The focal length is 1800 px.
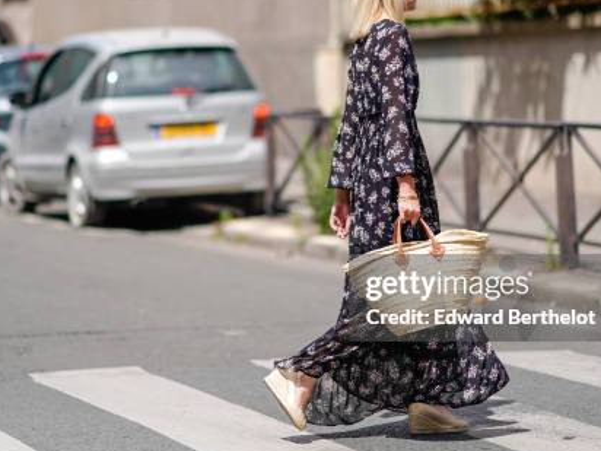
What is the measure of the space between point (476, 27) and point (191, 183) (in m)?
4.05

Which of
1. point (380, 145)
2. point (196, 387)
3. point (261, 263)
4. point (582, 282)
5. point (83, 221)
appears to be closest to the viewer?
point (380, 145)

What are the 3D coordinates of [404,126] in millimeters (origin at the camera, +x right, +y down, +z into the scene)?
(394, -375, 6816)

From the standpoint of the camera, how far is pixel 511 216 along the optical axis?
1345 cm

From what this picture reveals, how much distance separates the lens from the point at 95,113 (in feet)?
52.0

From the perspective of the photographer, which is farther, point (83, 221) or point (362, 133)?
point (83, 221)

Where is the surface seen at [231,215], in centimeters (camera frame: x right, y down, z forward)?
(-65, -10, 1696)

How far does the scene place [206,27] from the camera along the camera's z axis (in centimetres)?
2603

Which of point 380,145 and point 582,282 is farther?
point 582,282

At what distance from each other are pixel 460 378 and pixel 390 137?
3.17 ft

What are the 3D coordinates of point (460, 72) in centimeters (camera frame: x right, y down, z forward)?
(169, -162, 1910)

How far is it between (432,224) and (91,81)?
372 inches

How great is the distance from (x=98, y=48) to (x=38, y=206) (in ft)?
12.2

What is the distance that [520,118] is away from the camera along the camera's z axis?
17950mm

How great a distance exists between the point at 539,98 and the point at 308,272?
5199mm

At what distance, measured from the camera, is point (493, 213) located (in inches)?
517

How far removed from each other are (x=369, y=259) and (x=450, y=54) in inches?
502

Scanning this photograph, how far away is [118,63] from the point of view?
52.3ft

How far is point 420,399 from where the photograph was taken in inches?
275

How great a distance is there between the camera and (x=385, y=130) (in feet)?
22.5

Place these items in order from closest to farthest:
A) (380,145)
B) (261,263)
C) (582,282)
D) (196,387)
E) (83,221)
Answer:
(380,145), (196,387), (582,282), (261,263), (83,221)

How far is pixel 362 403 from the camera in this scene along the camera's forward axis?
7044 millimetres

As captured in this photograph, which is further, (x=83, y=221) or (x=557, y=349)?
(x=83, y=221)
